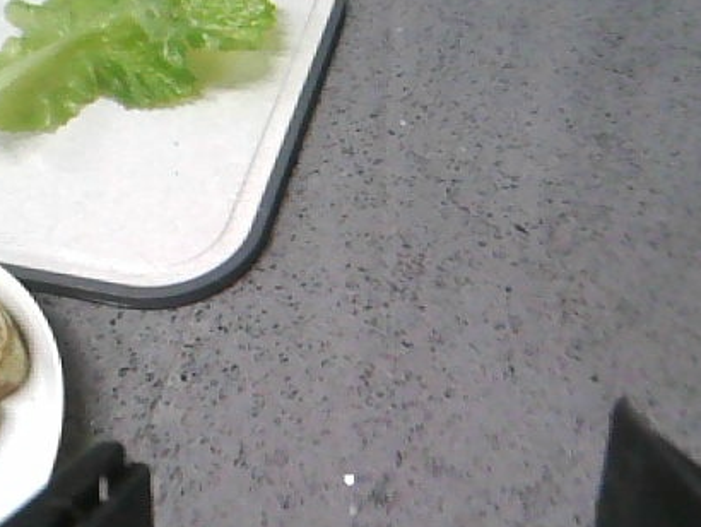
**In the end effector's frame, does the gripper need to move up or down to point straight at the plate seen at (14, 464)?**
down

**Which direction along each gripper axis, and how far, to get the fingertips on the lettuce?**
left: 11.6 centimeters; up: 3.2 centimeters; forward: 31.0 centimeters

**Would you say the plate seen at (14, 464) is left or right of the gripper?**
left

